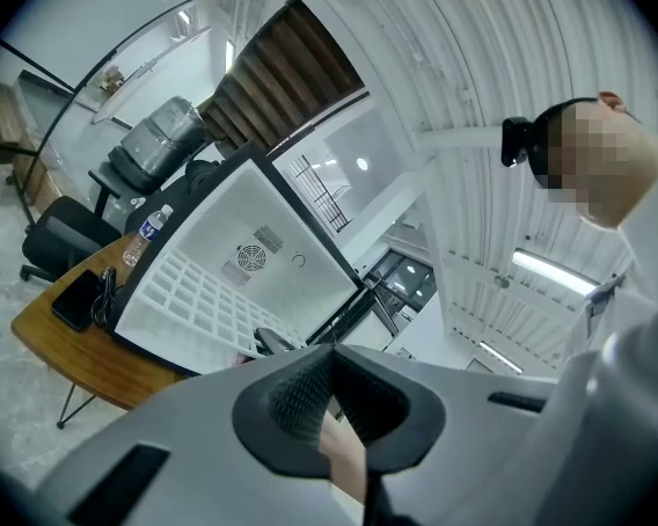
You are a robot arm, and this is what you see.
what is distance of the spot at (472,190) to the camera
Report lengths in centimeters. 152.2cm.
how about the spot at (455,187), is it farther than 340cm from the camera No.
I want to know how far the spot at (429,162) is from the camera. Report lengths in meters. 1.604m.
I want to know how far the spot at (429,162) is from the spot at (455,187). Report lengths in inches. 17.3in.
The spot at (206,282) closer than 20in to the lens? Yes.
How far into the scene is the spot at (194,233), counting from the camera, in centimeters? 38.1cm.
